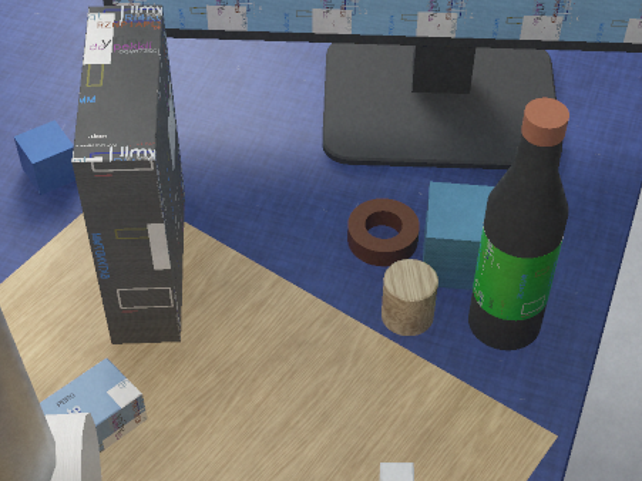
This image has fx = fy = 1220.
The depth at the bottle at (521, 235) is 87.4 cm.
The depth at the box at (131, 172) is 83.4 cm.
The depth at pixel (86, 158) is 82.5 cm.
The depth at pixel (81, 97) is 86.4 cm.
The depth at pixel (457, 84) is 115.4 cm.
The depth at pixel (437, 222) is 98.6 cm.
Given pixel (158, 228) and pixel (301, 34), the farther one from the lens is pixel (301, 34).
